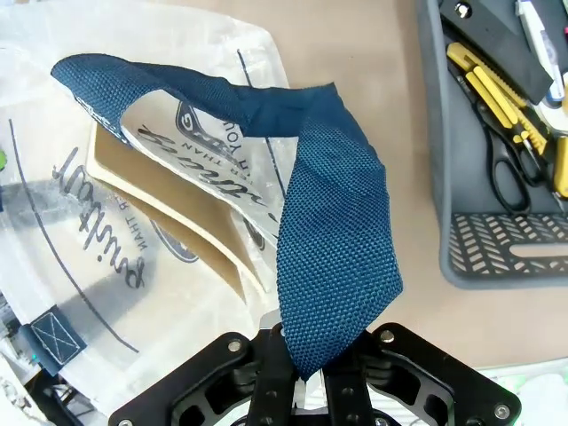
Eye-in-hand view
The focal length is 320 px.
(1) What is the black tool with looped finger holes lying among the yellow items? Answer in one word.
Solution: Scissors
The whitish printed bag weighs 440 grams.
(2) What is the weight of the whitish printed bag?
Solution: 440 grams
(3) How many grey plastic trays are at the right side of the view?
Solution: One
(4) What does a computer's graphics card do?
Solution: It processes and renders the images that are shown on the screen.
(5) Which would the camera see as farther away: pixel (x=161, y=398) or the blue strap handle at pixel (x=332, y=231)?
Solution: The blue strap handle at pixel (x=332, y=231)
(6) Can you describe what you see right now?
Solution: Your black gripper is at a blue woven strap on a whitish printed bag lying on a beige surface, with a grey tray of tools such as scissors to the right.
